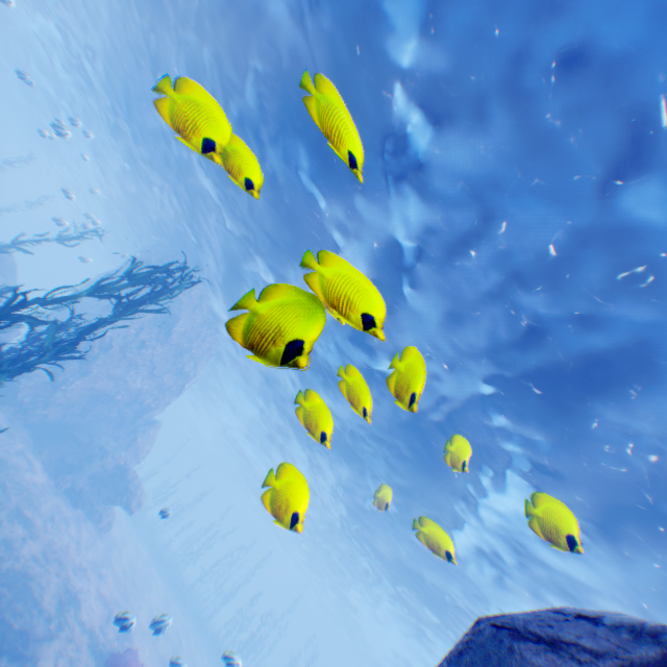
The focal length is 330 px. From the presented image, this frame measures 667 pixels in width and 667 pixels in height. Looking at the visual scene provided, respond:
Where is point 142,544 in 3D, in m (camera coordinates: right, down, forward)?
(-16.95, 18.71, 29.56)

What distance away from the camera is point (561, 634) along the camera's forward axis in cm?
236

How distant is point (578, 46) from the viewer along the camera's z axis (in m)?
5.72

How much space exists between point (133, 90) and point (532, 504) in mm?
24743

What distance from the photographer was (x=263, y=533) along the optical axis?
68000 mm

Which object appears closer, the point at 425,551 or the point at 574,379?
the point at 574,379

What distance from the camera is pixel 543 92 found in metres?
6.32

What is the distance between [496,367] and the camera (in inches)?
390

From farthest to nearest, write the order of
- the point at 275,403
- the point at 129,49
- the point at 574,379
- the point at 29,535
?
the point at 275,403 > the point at 129,49 > the point at 29,535 > the point at 574,379

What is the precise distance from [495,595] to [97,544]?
811 inches

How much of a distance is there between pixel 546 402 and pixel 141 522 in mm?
42558

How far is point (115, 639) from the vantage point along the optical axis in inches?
514

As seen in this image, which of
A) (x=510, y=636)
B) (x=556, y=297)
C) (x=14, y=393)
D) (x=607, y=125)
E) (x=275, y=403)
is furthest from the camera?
(x=275, y=403)

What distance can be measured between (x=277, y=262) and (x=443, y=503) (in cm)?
1365

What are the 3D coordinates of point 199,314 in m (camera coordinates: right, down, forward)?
(-10.38, -1.49, 25.86)

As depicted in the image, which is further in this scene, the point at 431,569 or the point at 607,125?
the point at 431,569

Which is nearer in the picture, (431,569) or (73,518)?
(73,518)

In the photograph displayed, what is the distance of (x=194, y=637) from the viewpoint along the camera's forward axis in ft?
86.7

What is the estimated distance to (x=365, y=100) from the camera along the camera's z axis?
8.95 meters

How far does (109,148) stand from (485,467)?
32.4 metres

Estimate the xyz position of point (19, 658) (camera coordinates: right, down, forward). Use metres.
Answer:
(-7.68, 7.93, 8.15)

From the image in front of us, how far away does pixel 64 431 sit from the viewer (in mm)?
20578

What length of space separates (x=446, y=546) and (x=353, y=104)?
10.5m
